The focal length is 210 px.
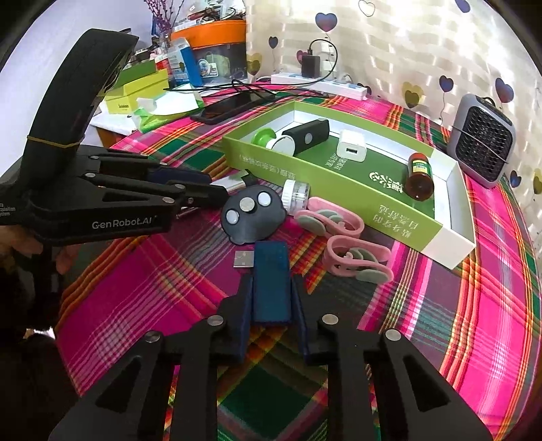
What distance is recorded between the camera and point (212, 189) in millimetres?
153

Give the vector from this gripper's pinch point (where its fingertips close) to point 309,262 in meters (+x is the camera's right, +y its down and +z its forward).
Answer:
(0.026, -0.013, 0.008)

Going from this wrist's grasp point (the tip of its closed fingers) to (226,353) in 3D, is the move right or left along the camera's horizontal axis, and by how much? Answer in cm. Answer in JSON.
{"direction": "left", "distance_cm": 1.7}

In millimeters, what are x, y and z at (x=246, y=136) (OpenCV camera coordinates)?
(-25, -98, 209)

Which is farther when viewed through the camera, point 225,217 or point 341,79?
point 341,79

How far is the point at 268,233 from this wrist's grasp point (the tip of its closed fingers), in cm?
3.5

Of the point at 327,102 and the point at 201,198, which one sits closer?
the point at 201,198

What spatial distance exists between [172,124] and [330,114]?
0.264m

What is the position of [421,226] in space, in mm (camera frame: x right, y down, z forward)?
(109, -1, 121)

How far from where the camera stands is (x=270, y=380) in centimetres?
9.0

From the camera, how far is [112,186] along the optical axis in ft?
0.295

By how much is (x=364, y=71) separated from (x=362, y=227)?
530 millimetres

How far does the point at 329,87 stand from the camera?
1.335 ft

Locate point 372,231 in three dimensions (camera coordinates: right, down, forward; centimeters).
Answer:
(8.1, 0.3, 15.1)

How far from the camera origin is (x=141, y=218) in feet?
0.290

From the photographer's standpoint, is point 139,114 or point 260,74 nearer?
point 139,114

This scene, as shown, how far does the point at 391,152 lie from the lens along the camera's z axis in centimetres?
22.1

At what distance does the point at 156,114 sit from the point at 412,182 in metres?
0.389

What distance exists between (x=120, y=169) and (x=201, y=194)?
7.2 centimetres

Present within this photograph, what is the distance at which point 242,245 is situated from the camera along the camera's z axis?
146mm

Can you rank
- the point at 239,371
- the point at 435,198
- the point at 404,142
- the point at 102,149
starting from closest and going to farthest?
the point at 239,371 → the point at 102,149 → the point at 435,198 → the point at 404,142

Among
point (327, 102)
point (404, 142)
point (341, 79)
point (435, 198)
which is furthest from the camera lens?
point (341, 79)

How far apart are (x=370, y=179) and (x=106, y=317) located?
0.263m

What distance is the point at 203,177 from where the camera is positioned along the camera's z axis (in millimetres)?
176

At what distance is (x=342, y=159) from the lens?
21.2 cm

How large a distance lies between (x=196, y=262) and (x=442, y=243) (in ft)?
0.595

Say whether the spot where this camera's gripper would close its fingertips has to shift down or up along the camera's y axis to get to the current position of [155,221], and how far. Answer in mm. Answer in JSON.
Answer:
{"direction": "up", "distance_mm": 40}
